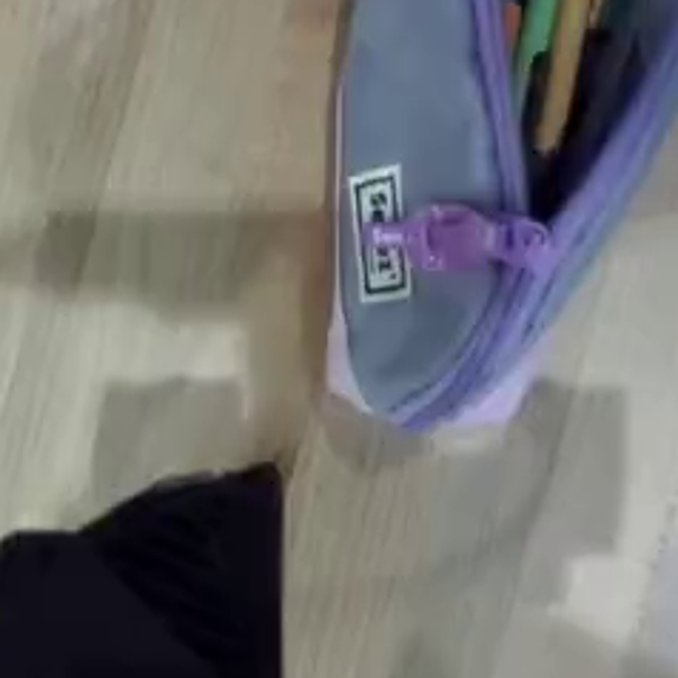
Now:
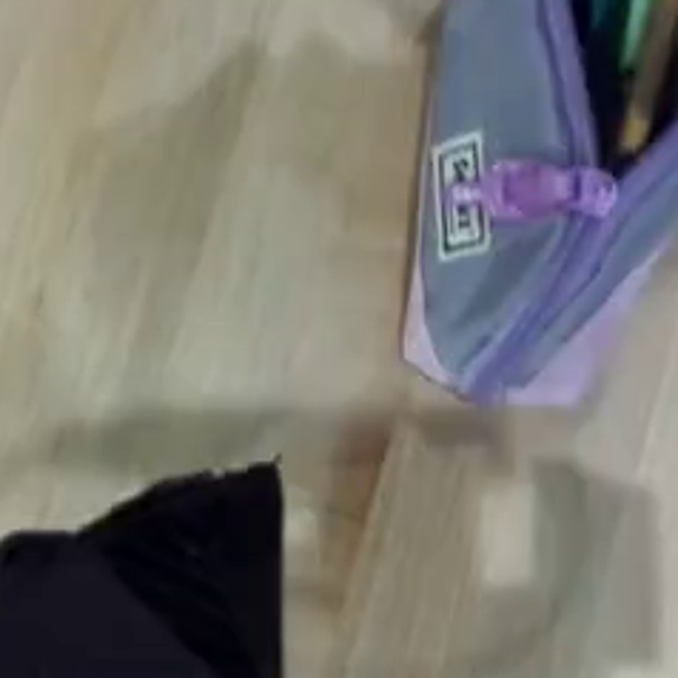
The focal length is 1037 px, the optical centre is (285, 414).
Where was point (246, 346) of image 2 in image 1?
[139, 369]
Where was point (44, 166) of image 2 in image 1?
out of view
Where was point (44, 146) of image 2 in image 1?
out of view
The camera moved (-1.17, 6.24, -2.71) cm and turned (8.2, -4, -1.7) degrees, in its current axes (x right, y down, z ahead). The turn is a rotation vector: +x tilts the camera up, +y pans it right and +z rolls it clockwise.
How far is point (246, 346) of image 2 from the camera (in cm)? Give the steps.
Same point in image 1: (139, 369)
Lens distortion: small
Corrected for the turn = (139, 369) rotated by (-8.2, 4, 1.7) degrees = (211, 514)
Parallax in y = 514 - 346 = 168 px
Pixels from centre = 514 - 414 = 100 px
Depth = (focal length * move down - pixels from centre * move ahead) / parallax = (1037 * 6.24 - 100 * (-2.71)) / 168 = (6470.88 - (-271)) / 168 = 6741.88 / 168 = 40.1 cm
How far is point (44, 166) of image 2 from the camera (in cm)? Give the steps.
Same point in image 1: out of view, so can't triangulate
Depth by eye ≈ 40.8 cm
